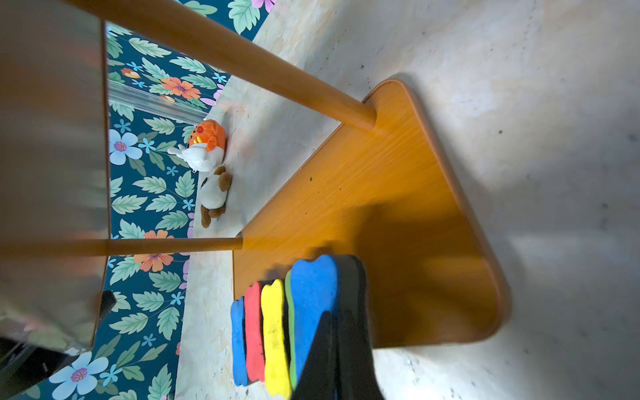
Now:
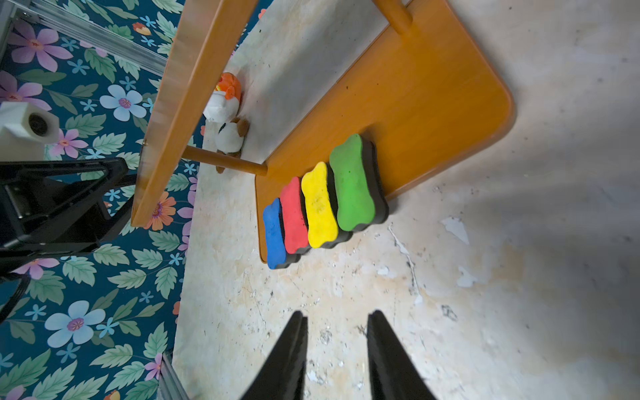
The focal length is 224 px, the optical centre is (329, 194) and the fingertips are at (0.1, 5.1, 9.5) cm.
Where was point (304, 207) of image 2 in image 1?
[262, 331]
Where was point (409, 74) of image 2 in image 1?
[372, 191]
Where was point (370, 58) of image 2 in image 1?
[333, 150]
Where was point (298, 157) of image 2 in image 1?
[268, 243]
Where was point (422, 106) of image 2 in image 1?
[388, 244]
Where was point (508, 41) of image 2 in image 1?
[499, 182]
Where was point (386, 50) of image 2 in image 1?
[349, 147]
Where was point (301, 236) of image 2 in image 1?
[260, 367]
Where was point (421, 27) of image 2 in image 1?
[385, 131]
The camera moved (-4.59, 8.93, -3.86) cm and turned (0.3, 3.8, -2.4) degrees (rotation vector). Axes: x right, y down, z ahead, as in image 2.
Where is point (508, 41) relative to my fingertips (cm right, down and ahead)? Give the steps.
Match in image 1: (499, 182)
Lens distortion: small
Corrected for the turn = (499, 182) rotated by (-0.3, -3.8, 2.4) degrees = (477, 190)
Shift in y = 190 − 41 = 149 px
Pixels from centre = 190 − 194 = -4 px
Depth = (focal length × move down − pixels from centre × move ahead) / shift = (224 × 8.93 − (-4) × (-3.86)) / 149 = (2000.32 − 15.44) / 149 = 1984.88 / 149 = 13.3 cm
Right of the camera ≈ 10.6 cm
Down from the camera ≈ -8.5 cm
From the fingertips = (right, down, depth) − fingertips = (10.6, -8.5, 13.3) − (0.1, 5.1, 9.5) = (10.5, -13.6, 3.8) cm
Would closing now pinch that exact spot? no
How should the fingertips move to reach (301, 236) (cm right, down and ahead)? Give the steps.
Match in image 1: (260, 367)
Lens distortion: small
Corrected for the turn = (260, 367) rotated by (-0.3, -3.8, 2.4) degrees = (236, 370)
Shift in y = 370 − 236 = 134 px
Pixels from centre = 370 − 194 = 176 px
Depth = (focal length × move down − pixels from centre × move ahead) / shift = (224 × 8.93 − 176 × (-3.86)) / 134 = (2000.32 − (-679.36)) / 134 = 2679.68 / 134 = 20.0 cm
Right of the camera ≈ -2.5 cm
Down from the camera ≈ 3.5 cm
From the fingertips = (right, down, depth) − fingertips = (-2.5, 3.5, 20.0) − (0.1, 5.1, 9.5) = (-2.6, -1.6, 10.5) cm
Would closing now pinch that exact spot? no
